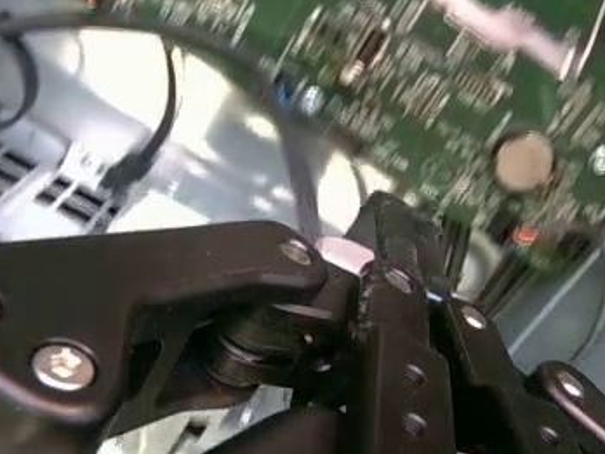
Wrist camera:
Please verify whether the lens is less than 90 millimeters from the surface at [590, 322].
nope
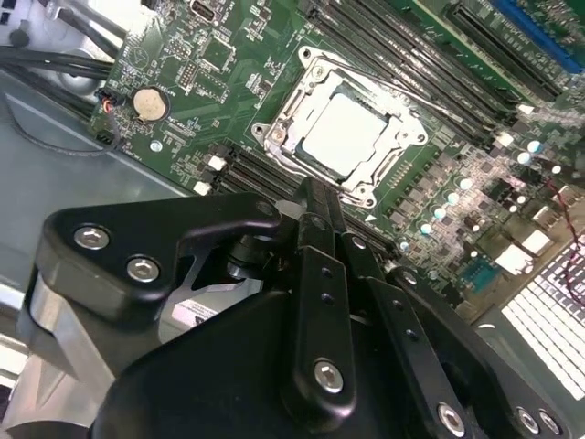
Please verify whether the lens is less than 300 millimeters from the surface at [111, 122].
yep
